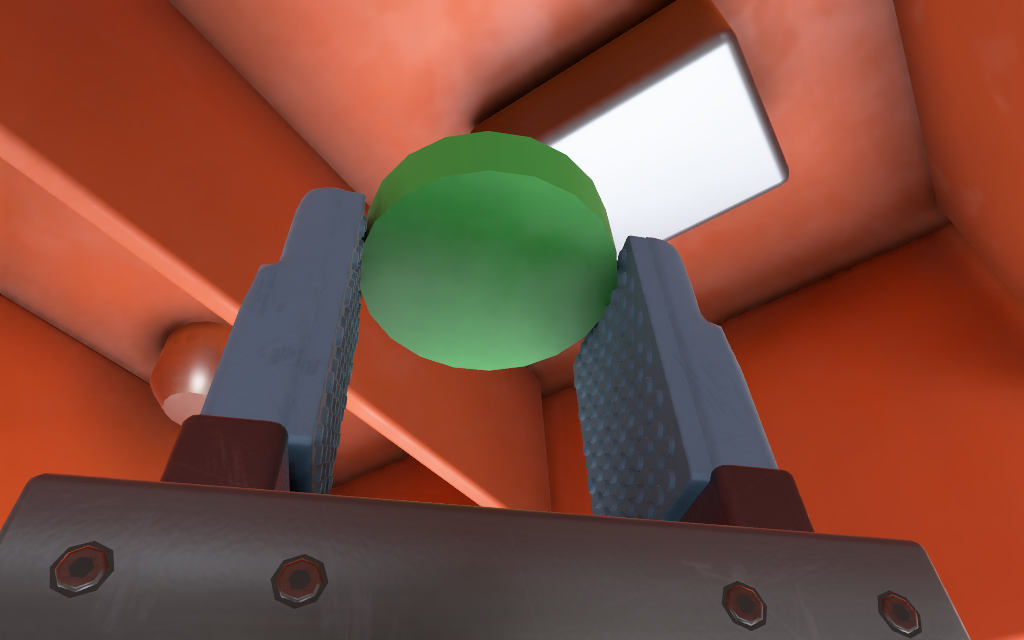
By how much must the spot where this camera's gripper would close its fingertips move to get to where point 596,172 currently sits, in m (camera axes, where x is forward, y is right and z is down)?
(0.145, 0.041, -0.056)

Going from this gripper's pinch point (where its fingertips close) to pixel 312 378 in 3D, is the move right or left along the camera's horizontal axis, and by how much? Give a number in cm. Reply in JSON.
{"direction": "left", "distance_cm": 1.9}

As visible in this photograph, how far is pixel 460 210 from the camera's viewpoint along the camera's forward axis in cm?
11.1

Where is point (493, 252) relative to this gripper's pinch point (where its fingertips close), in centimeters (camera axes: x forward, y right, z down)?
(-1.4, 0.3, -0.6)

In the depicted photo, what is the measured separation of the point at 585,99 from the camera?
10.43 inches

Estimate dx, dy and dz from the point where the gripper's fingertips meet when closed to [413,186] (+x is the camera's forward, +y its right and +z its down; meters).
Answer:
(-0.022, -0.010, -0.016)

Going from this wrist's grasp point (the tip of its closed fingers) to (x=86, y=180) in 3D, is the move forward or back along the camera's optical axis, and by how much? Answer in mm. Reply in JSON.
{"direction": "forward", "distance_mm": 65}

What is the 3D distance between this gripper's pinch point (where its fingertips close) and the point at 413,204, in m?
0.03

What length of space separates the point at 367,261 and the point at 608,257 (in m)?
0.04

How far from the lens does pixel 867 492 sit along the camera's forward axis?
30.4 cm

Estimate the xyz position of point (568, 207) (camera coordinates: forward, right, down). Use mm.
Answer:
(111, 10, -19)

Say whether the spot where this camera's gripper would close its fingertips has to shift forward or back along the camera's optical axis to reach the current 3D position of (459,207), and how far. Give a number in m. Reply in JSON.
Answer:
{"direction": "back", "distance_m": 0.021}

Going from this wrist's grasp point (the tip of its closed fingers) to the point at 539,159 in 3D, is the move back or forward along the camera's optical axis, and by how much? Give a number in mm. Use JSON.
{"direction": "back", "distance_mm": 19}

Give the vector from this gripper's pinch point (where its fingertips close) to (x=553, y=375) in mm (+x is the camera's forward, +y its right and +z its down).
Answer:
(313, 34, 43)

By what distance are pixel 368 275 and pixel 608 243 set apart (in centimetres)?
4.4

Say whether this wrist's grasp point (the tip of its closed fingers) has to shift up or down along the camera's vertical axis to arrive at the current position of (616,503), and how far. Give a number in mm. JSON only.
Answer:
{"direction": "down", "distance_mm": 37}

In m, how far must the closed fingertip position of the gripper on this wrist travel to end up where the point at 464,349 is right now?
0.01

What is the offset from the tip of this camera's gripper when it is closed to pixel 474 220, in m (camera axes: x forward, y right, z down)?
(-0.019, -0.001, -0.011)

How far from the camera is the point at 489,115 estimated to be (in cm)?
31.0

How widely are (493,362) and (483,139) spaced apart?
47 mm
